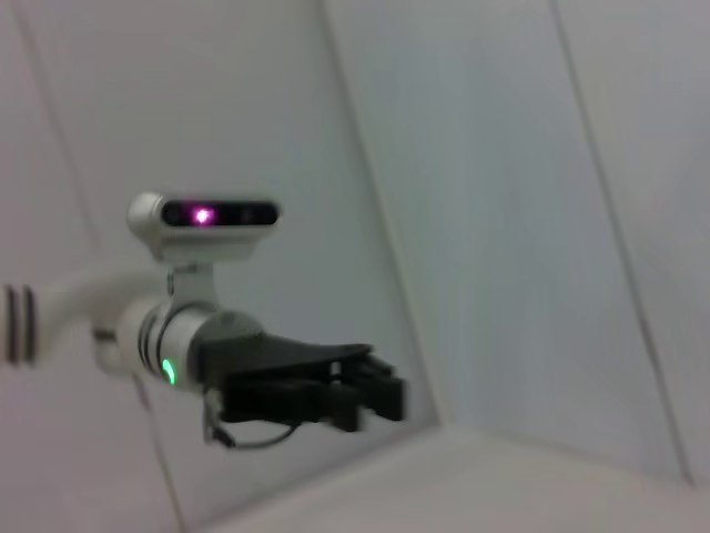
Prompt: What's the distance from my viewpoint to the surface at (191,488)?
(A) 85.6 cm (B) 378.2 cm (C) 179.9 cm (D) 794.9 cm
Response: (A) 85.6 cm

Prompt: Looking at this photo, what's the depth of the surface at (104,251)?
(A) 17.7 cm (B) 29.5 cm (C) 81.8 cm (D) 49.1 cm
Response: (C) 81.8 cm

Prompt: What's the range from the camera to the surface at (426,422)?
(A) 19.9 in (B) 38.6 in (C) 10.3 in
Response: (B) 38.6 in

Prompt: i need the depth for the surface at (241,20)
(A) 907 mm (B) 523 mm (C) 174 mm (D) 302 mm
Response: (A) 907 mm

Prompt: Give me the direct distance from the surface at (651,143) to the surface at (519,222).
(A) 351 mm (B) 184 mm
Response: (B) 184 mm

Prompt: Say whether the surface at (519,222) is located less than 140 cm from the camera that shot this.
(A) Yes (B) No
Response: (A) Yes

